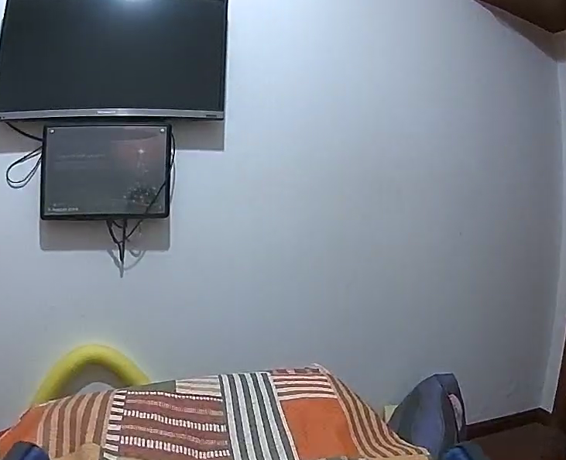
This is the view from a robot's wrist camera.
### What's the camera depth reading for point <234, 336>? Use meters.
1.54

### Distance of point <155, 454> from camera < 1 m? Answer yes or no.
yes

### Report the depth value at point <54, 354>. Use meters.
1.34

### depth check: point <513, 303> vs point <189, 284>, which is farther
point <513, 303>

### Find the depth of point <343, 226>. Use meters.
1.66

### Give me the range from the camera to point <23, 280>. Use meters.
1.30

